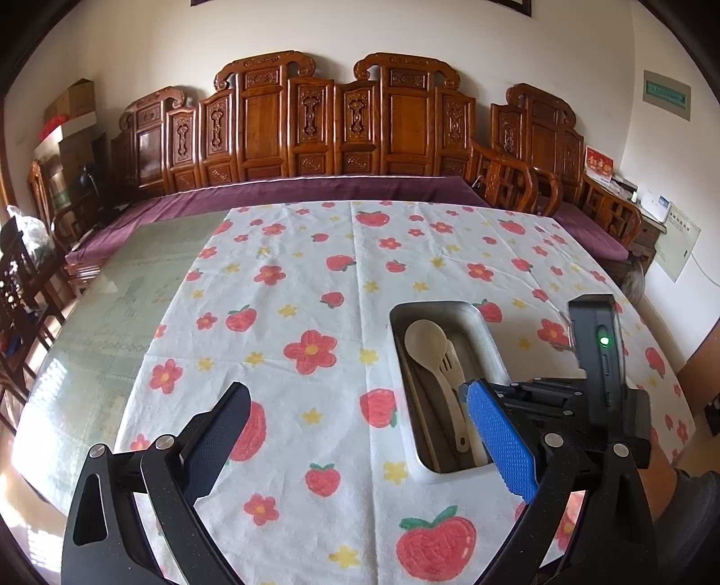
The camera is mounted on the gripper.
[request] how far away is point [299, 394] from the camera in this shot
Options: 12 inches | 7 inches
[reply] 12 inches
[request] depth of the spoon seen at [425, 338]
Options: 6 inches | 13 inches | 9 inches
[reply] 13 inches
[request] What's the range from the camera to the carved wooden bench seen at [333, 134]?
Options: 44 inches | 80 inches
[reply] 44 inches
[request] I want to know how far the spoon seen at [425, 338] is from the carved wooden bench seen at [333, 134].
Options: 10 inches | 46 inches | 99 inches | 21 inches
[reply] 46 inches
